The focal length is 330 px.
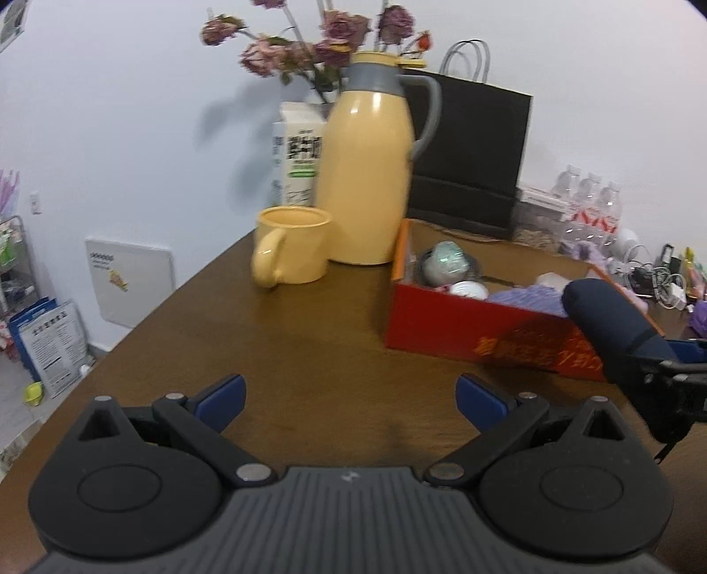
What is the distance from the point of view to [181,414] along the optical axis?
0.08 metres

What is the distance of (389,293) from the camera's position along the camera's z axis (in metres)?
0.41

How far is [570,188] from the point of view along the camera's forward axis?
0.58 metres

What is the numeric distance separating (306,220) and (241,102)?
43.3 centimetres

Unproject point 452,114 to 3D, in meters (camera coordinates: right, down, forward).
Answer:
(0.180, -0.322, 0.505)

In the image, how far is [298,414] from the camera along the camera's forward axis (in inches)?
9.08

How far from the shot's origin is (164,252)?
0.83 metres

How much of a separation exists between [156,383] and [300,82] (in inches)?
25.62

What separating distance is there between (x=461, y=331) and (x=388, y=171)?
24.6cm

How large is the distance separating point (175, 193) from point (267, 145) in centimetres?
29.6

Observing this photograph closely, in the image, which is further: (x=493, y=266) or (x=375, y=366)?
(x=493, y=266)

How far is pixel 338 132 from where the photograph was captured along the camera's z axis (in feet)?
1.33

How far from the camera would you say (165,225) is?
802 millimetres

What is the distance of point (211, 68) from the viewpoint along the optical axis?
599 millimetres

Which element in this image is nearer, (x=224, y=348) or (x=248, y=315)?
(x=224, y=348)

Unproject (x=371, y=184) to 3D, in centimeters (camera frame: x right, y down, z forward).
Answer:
(2.6, -14.7, 42.5)

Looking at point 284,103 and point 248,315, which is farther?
point 284,103

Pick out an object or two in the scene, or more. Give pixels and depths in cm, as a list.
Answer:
- red box (464, 327): 28.3 cm
- navy blue case (610, 322): 16.0 cm
